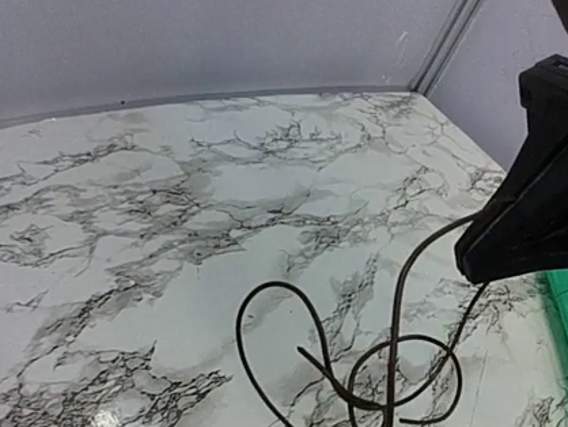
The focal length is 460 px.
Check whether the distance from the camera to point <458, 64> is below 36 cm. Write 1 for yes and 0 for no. 0
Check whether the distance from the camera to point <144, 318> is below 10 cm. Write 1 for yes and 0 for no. 0
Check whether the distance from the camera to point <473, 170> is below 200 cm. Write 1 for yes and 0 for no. 1
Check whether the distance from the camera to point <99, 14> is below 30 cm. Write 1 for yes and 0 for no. 0
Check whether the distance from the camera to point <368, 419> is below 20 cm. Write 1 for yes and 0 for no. 0
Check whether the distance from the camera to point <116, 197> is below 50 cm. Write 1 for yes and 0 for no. 1
